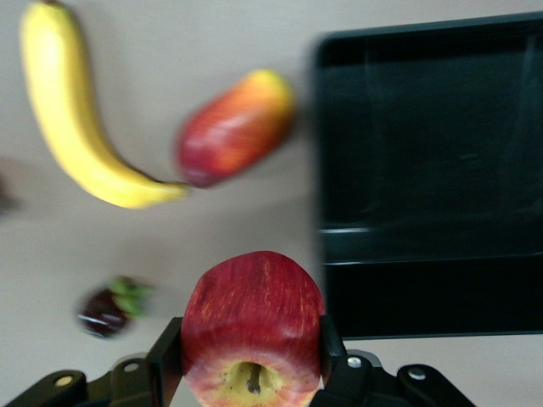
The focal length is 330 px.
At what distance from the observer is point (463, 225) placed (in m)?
0.343

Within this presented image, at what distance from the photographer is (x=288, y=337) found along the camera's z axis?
0.421 ft

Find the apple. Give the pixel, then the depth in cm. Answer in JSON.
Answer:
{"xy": [253, 331], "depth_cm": 12.8}

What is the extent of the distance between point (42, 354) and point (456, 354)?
56.5 centimetres

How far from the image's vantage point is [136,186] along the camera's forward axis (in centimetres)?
31.7

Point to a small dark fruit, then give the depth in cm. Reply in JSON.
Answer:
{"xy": [109, 307], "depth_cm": 35.9}

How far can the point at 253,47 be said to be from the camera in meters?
0.280

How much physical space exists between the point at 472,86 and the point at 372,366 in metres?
0.271

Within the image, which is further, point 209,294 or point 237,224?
point 237,224

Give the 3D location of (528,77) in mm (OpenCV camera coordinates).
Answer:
(218, -111, 280)

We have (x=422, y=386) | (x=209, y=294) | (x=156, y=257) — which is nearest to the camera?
(x=422, y=386)

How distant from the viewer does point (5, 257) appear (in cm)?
38.9

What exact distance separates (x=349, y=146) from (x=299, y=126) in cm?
5.2

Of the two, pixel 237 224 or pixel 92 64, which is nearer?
pixel 92 64

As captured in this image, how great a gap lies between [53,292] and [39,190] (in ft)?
0.467

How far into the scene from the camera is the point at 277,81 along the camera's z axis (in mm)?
261

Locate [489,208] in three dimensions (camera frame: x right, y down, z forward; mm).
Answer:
(219, 1, 333)

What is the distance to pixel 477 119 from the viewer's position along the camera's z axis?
296mm

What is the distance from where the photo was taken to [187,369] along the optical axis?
0.444 ft
